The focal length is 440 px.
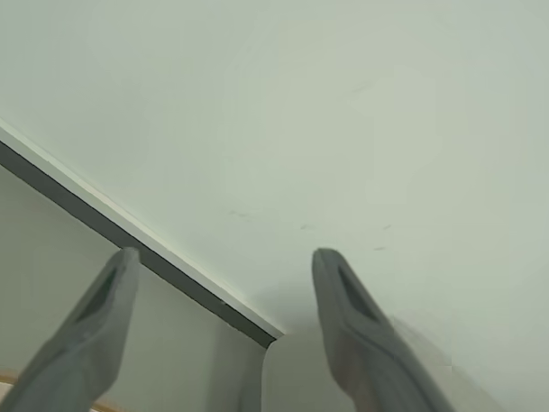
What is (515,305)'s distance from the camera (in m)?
0.855

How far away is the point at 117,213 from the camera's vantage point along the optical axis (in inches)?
26.88

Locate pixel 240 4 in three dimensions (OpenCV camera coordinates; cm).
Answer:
(-4.2, -24.1, 54.0)

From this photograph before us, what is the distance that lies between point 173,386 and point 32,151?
1.390 ft

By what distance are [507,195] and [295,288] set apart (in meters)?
0.371

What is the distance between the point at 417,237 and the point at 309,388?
0.311 m

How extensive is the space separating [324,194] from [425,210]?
0.168 meters

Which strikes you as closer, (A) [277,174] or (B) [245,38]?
(B) [245,38]

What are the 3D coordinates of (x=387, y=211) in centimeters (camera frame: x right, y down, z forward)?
(17.8, 1.0, 71.9)

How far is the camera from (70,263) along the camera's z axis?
63.7 cm

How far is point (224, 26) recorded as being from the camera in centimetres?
55.1

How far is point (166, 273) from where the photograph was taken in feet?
2.487

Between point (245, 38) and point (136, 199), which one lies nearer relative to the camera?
point (245, 38)

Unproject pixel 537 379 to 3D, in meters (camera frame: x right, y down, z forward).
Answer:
(0.587, 0.387, 0.992)

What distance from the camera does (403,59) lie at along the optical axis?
594mm

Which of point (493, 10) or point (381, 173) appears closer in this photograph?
point (493, 10)

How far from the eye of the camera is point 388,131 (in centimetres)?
64.5

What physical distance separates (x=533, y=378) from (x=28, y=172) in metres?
1.110

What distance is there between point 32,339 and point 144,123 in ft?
1.100

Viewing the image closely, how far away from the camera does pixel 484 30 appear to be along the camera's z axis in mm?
581

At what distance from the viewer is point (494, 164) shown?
27.05 inches
